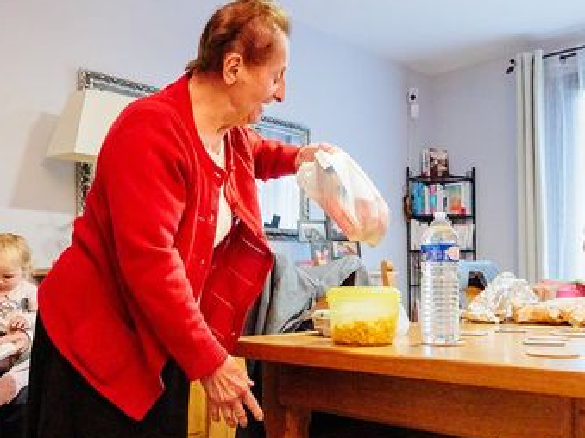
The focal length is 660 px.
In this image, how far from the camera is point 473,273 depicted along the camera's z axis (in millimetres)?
3173

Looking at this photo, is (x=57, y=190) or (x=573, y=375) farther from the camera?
(x=57, y=190)

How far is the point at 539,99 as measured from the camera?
4.54 meters

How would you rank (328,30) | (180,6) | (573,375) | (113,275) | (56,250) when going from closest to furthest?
(573,375)
(113,275)
(56,250)
(180,6)
(328,30)

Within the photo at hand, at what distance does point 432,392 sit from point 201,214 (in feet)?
1.77

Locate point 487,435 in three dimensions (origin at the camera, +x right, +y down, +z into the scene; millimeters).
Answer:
(341, 380, 1136)

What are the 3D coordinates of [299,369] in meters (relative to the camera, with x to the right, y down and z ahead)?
(0.01, 0.33, 1.43)

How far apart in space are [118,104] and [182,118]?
65.6 inches

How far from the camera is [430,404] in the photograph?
121 centimetres

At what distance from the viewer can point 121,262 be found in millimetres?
1097

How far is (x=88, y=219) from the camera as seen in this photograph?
122 centimetres

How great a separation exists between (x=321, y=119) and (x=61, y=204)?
1.91 metres

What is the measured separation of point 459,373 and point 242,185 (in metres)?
0.58

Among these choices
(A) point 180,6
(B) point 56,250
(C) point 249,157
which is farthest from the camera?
(A) point 180,6

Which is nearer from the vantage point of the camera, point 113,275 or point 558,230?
point 113,275

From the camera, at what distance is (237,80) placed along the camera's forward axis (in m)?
1.24

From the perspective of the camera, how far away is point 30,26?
2770 millimetres

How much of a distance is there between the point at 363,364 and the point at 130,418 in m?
0.44

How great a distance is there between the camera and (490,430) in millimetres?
1139

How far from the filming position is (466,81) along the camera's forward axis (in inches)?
198

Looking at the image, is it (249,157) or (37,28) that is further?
(37,28)

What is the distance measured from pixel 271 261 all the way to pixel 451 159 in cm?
397

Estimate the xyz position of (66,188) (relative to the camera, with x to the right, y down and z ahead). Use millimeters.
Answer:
(-971, -126, 2830)
